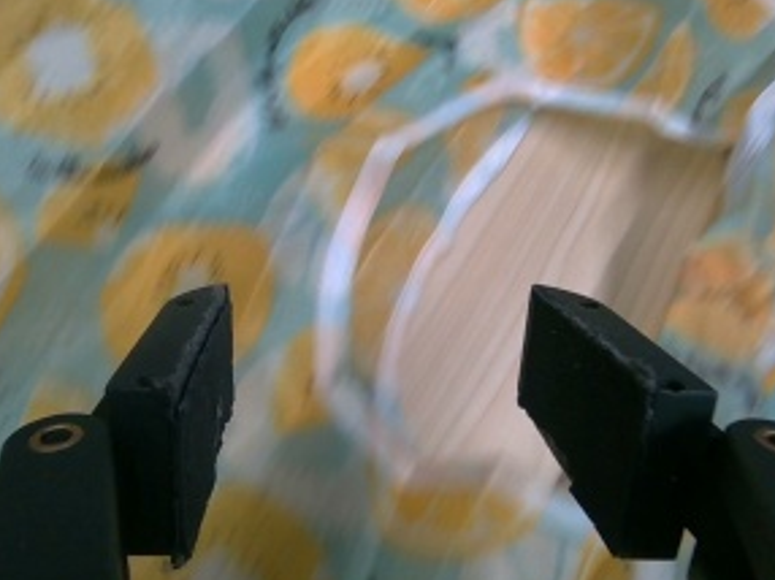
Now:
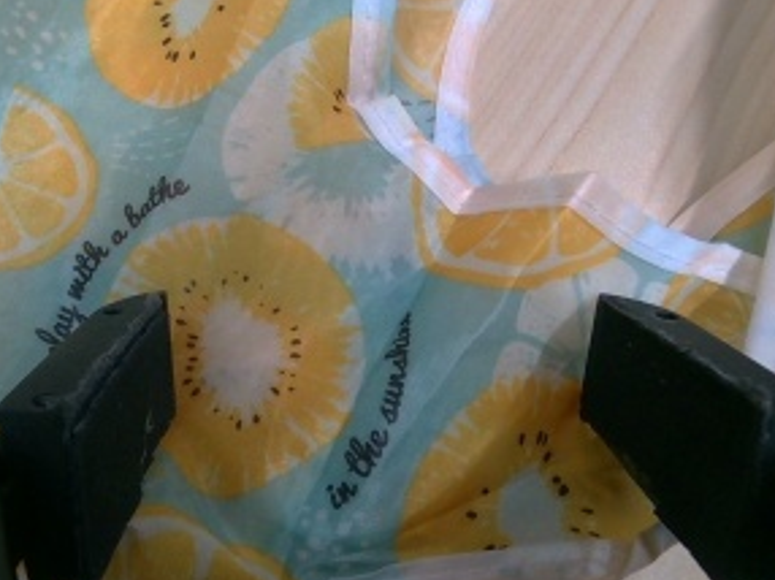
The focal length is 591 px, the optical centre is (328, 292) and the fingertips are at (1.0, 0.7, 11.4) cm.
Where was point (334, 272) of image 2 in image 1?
[306, 532]
